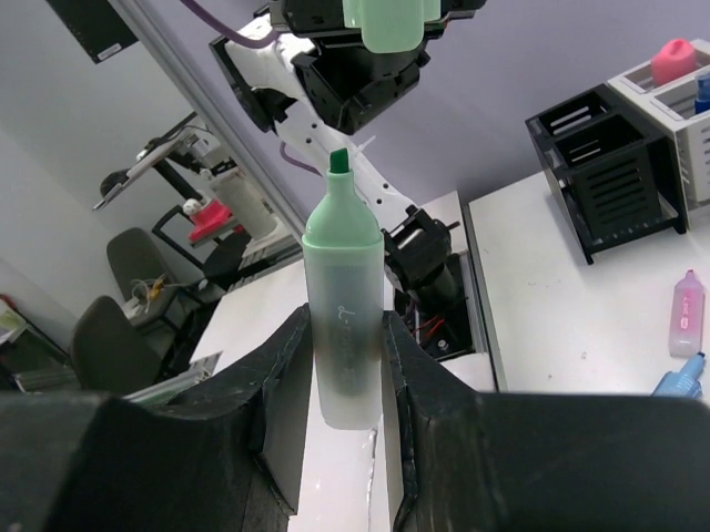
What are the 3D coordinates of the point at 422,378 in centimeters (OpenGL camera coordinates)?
(1.1, -2.3, -8.7)

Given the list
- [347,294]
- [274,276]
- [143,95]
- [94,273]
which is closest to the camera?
[347,294]

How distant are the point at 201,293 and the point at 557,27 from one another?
272.3 cm

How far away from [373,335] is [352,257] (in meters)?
0.030

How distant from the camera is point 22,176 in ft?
7.635

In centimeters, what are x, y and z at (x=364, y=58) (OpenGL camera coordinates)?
(0.0, 12.5, -26.5)

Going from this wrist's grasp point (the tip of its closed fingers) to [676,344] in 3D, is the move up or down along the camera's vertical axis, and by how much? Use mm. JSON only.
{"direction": "down", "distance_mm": 55}

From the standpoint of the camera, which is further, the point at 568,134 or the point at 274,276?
the point at 274,276

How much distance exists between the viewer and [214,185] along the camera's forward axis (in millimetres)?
1137

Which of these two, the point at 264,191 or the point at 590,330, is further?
the point at 264,191

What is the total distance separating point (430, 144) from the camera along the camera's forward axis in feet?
2.538

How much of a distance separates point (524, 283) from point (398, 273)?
6.75 inches

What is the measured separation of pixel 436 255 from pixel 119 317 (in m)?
1.706

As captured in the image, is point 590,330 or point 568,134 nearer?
point 590,330

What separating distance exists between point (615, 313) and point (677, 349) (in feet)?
0.245

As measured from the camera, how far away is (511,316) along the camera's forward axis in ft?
1.750

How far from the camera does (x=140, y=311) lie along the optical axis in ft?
8.387

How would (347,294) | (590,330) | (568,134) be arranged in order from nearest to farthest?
(347,294) → (590,330) → (568,134)

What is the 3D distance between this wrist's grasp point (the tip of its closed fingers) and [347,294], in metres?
0.024

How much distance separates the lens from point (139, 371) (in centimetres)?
184.5

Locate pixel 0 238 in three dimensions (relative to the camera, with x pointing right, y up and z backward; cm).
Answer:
(-193.5, 12.8, -228.7)

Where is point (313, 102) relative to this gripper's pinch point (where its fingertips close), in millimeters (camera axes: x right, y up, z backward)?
(-33, 142, -184)

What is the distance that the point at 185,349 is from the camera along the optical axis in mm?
2815

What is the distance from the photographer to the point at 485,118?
2.417 ft

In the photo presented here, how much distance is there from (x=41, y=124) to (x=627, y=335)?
8.827 feet

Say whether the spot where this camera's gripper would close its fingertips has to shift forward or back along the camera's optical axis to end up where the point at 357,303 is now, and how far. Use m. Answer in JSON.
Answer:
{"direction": "back", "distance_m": 0.020}

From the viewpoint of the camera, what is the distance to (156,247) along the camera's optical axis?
8.719 feet
